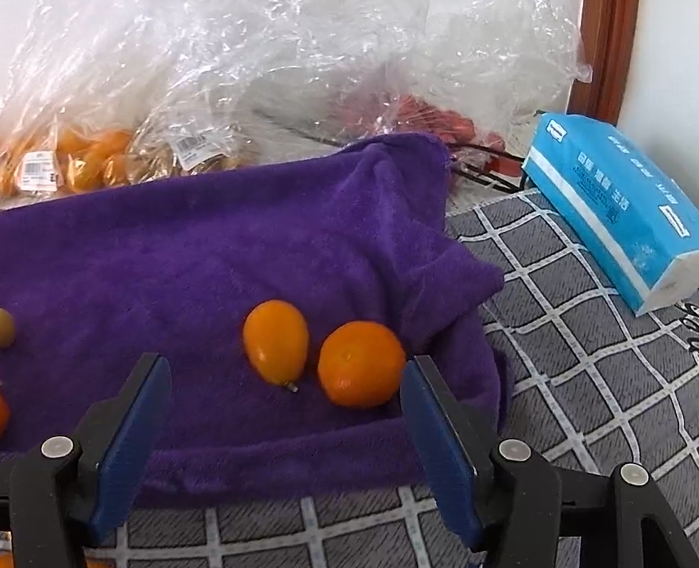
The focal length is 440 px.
Behind the round mandarin at (361, 364), at a greater camera distance, sits the blue tissue pack at (626, 207), by 0.046 m.
The oval kumquat at (275, 340) lies at roughly 0.202 m from the camera.
Looking through the camera, the spot at (463, 77) is about 0.372 m away.
The distance between the lens and the spot at (507, 90) is 0.386 m.
The distance between the lens and the spot at (461, 24) is 0.385 m.
Relative to the camera, the spot at (611, 162) sits at a depth of 0.253 m.
When the spot at (603, 319) and the spot at (498, 203) are compared by distance to the camera, the closer is the spot at (603, 319).
The distance between the camera and the spot at (378, 405) comes out to 0.200 m.
